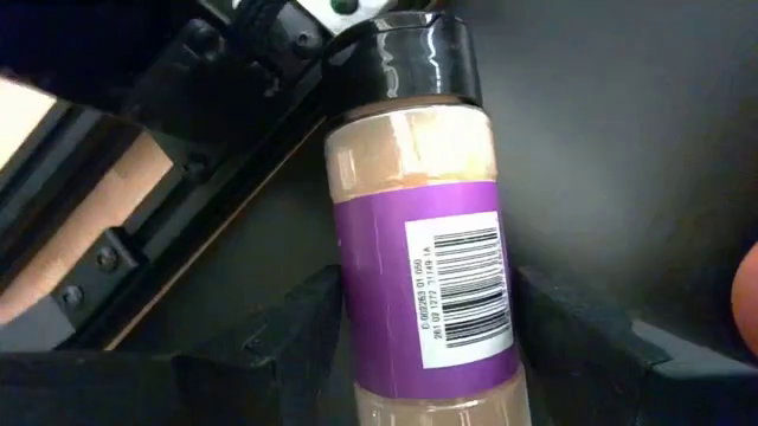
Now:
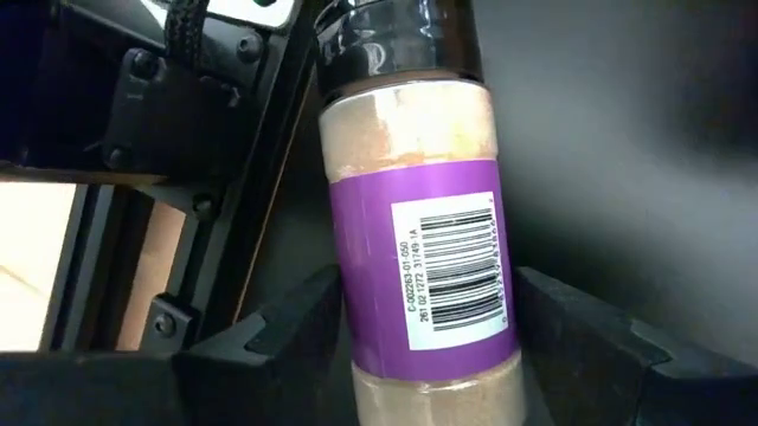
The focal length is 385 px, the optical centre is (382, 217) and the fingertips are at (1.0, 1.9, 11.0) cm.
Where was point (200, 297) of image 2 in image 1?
[155, 247]
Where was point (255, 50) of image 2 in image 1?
[311, 48]
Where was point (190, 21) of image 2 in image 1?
[269, 4]
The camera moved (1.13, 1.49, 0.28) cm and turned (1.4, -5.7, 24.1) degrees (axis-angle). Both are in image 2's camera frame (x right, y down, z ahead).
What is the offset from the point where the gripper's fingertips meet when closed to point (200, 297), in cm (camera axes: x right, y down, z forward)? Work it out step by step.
Match in image 1: (155, 247)
Lens distortion: small
With the camera's turn undone = (155, 247) rotated by (-1.4, 5.7, -24.1) degrees = (234, 333)
Shift in y = 333 - 297 = 36 px
Pixels from centre = 333 - 217 = 116 px
Depth = (focal length · move down - pixels from centre · move ahead) / shift = (385 · 1.49 - 116 · 0.28) / 36 = (573.65 - 32.48) / 36 = 541.17 / 36 = 15.0 cm
Right of the camera = (x - centre x) · depth / focal length = (200 - 382) · 15.0 / 385 = -7.1 cm
Down from the camera = (y - centre y) · depth / focal length = (297 - 217) · 15.0 / 385 = 3.1 cm
Offset = (right, down, depth) - fingertips = (-7.1, 3.1, 15.0) - (1.0, 1.9, 11.0) = (-8.1, 1.2, 4.0) cm
Between the fingers? no
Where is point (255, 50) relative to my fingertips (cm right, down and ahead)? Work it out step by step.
Match in image 1: (311, 48)
Lens distortion: small
With the camera's turn undone = (311, 48) rotated by (-1.4, 5.7, -24.1) degrees = (291, 97)
Shift in y = 97 - 50 = 47 px
Pixels from centre = 97 - 217 = -120 px
Depth = (focal length · move down - pixels from centre · move ahead) / shift = (385 · 1.49 - (-120) · 0.28) / 47 = (573.65 - (-33.6)) / 47 = 607.25 / 47 = 12.9 cm
Right of the camera = (x - centre x) · depth / focal length = (255 - 382) · 12.9 / 385 = -4.3 cm
Down from the camera = (y - centre y) · depth / focal length = (50 - 217) · 12.9 / 385 = -5.6 cm
Offset = (right, down, depth) - fingertips = (-4.3, -5.6, 12.9) - (1.0, 1.9, 11.0) = (-5.3, -7.5, 1.9) cm
Between the fingers? no
